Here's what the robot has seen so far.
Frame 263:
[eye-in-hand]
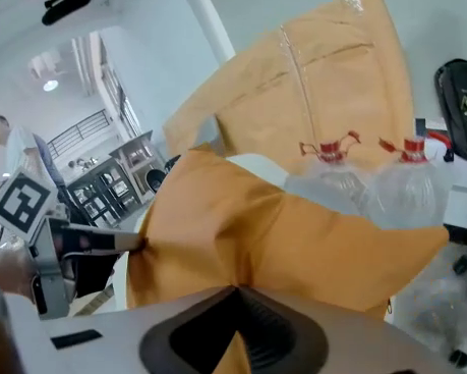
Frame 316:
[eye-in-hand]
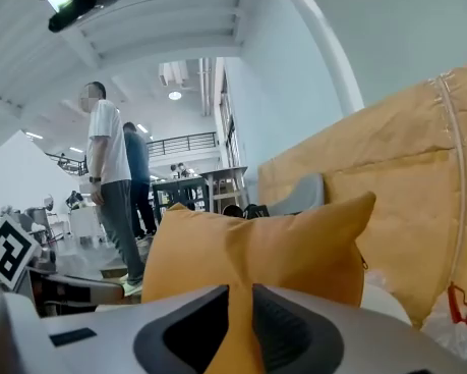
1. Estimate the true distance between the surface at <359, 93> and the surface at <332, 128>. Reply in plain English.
The distance is about 11.5 inches.
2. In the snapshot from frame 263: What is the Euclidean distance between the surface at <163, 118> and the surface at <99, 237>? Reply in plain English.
~78.1 inches
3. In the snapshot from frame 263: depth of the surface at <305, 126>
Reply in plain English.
Estimated at 25.8 inches.
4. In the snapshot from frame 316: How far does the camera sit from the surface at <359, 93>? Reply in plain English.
Roughly 24.7 inches from the viewpoint.
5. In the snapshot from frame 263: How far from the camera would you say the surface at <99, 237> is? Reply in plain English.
Looks like 5.6 inches.
